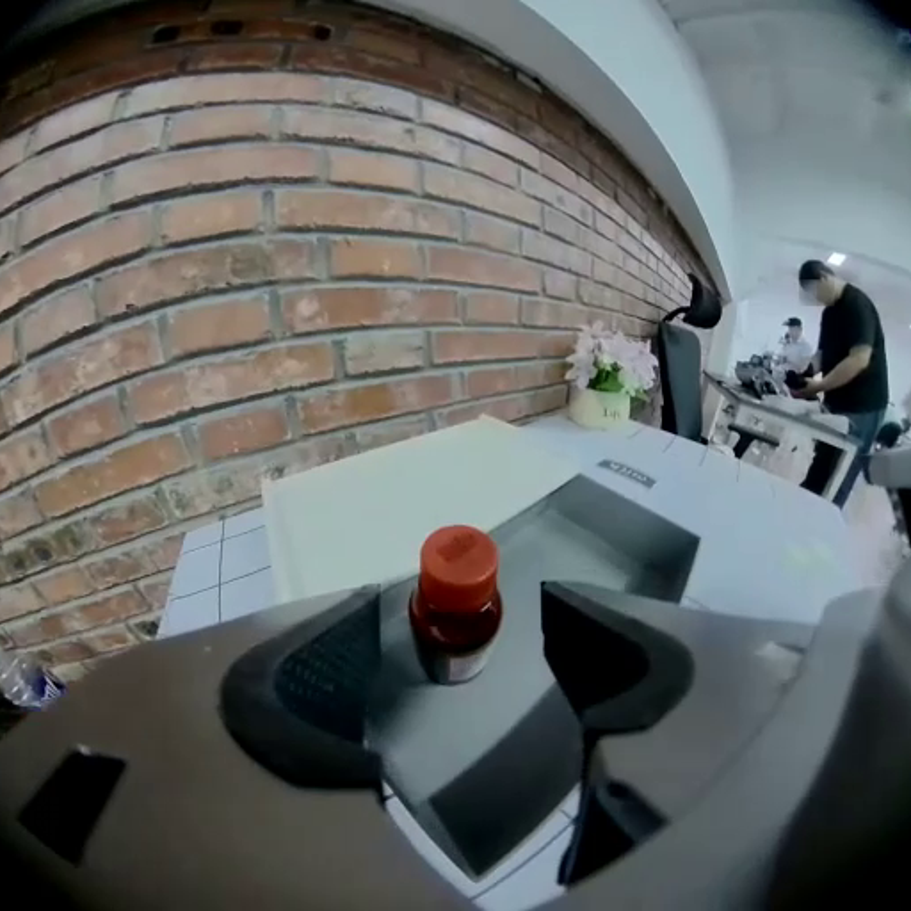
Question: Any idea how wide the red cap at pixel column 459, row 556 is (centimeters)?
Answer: That'd be about 3cm.

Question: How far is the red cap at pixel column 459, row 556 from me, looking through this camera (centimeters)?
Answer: Looks like 10cm.

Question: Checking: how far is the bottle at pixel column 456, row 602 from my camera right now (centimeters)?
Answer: About 9cm.

